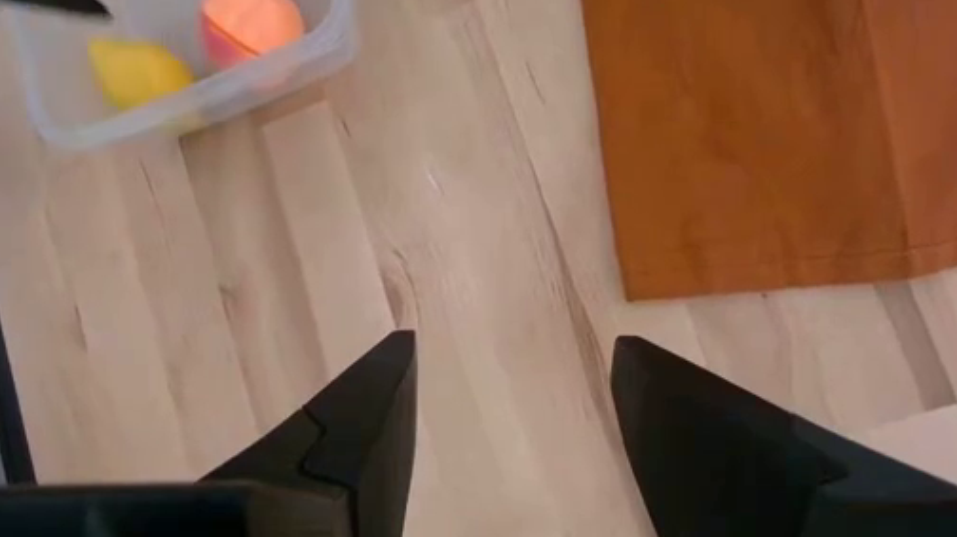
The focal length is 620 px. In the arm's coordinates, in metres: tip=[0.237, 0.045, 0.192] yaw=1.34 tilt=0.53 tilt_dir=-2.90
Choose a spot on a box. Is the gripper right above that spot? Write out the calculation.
Box: pixel (169, 23)
Where the gripper would land: (571, 336)
Offset right in the image ≈ -0.226 m
Offset up in the image ≈ 0.179 m
Image right, in the arm's axes = (cos(yaw), sin(yaw)) = (cos(1.34), sin(1.34)) = (0.229, 0.973)
Image up, in the arm's axes = (-sin(yaw), cos(yaw)) = (-0.973, 0.229)
Move = offset right × image right + offset up × image up = -0.226 × (0.229, 0.973) + 0.179 × (-0.973, 0.229) = (-0.226, -0.179) m
New position = tip + move = (0.237, 0.045) + (-0.226, -0.179) = (0.011, -0.134) m
Distance to move = √((-0.226)² + (-0.179)²) = 0.288 m
Lined up (within 0.02 m)? 0.288 ≥ 0.02, so no
